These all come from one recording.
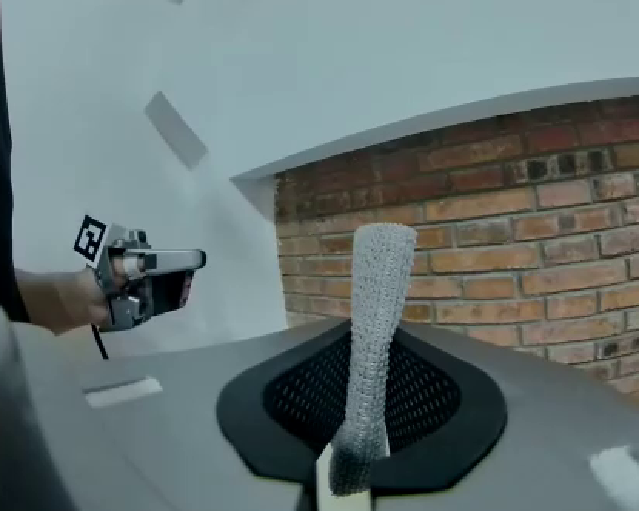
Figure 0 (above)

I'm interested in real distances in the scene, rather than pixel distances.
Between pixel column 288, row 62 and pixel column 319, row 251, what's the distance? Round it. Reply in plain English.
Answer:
Estimated: 52 cm.
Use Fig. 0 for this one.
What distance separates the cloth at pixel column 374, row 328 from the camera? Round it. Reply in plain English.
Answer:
That's 9 cm.
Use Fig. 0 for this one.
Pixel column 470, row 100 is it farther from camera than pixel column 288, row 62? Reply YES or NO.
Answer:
NO.
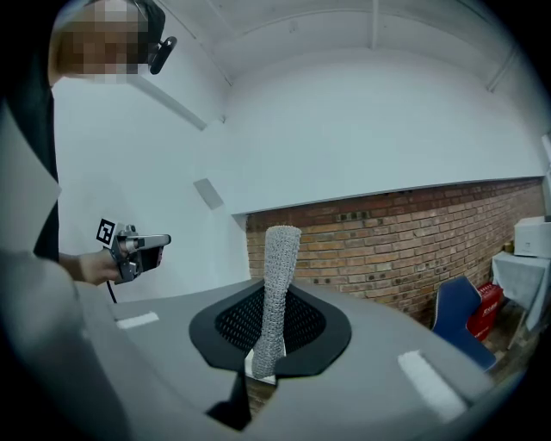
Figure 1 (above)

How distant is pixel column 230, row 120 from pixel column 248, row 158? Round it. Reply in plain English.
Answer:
They're about 55 cm apart.
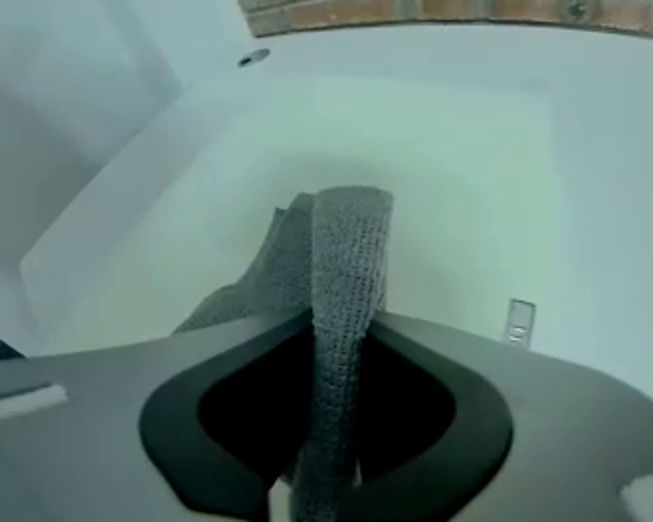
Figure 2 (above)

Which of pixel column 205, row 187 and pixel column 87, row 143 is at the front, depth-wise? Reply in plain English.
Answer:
pixel column 205, row 187
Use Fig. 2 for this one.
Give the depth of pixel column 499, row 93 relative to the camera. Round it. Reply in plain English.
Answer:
It's roughly 24 cm from the lens.
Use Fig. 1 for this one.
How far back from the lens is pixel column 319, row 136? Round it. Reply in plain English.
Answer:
That's 74 cm.
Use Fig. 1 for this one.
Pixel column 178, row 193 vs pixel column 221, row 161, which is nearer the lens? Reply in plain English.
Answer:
The nearer one is pixel column 178, row 193.
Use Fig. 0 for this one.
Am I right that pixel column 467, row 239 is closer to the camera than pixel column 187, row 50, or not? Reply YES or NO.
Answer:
YES.
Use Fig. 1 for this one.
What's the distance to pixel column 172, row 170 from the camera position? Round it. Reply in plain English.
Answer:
Maybe 64 cm.
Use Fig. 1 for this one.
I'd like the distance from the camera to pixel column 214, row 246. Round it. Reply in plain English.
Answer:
Looks like 80 cm.
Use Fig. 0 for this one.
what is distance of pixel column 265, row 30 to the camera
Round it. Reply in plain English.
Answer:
Close to 52 cm.
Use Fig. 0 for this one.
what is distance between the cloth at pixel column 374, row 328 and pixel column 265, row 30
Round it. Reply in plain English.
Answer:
The distance is about 85 cm.
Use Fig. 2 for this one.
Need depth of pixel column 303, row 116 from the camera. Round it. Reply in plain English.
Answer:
31 cm, roughly.
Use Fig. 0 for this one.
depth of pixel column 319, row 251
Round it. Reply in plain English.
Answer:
Roughly 68 cm.
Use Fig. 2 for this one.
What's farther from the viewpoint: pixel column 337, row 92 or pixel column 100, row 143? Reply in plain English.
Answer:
Pixel column 100, row 143 is more distant.
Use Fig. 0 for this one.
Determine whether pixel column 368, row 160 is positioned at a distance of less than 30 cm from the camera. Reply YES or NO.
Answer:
NO.
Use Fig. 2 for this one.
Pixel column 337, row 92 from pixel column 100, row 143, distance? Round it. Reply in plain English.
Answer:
The distance is about 41 cm.
